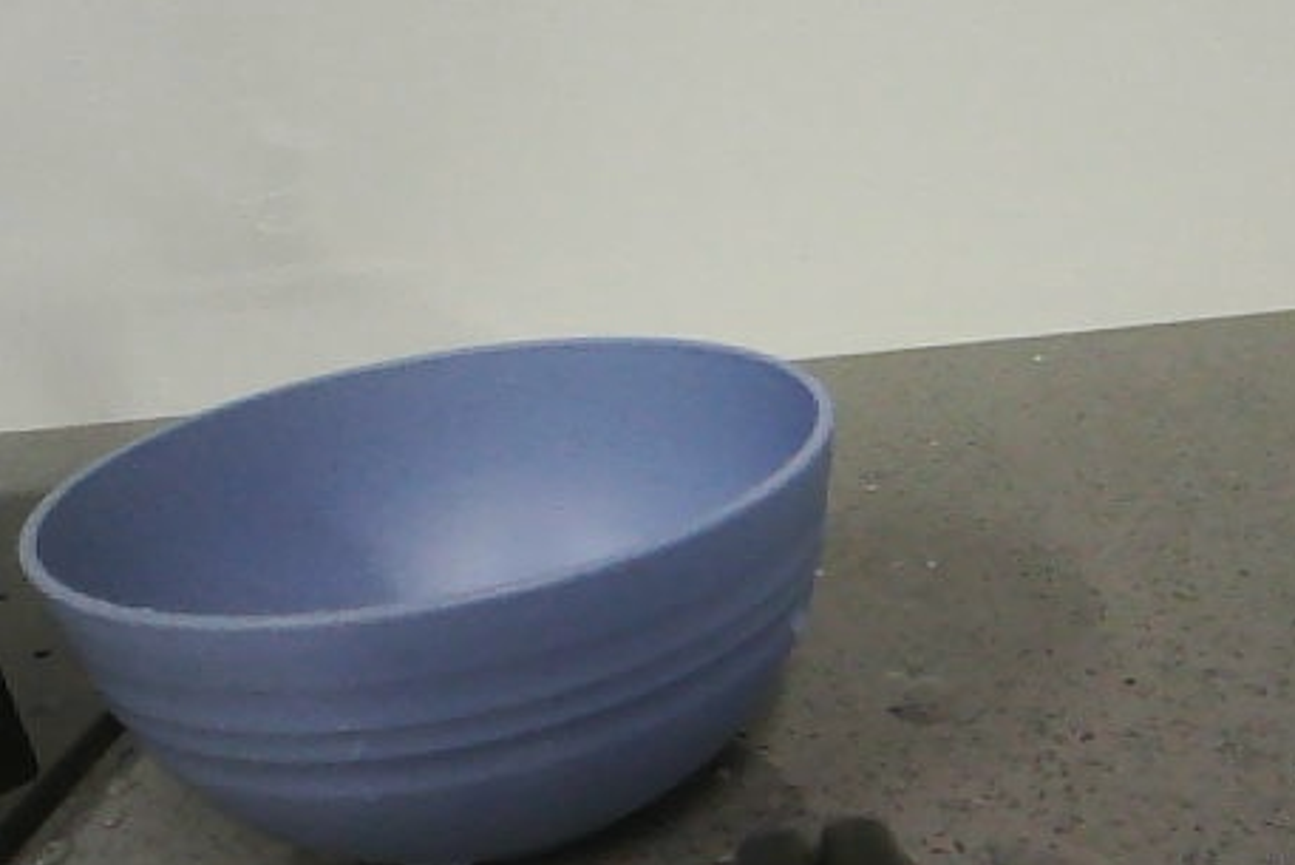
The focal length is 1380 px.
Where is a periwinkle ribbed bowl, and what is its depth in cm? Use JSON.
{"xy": [437, 608], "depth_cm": 19.9}
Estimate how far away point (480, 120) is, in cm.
53.4
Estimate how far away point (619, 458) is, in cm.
33.3
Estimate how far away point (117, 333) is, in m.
0.566
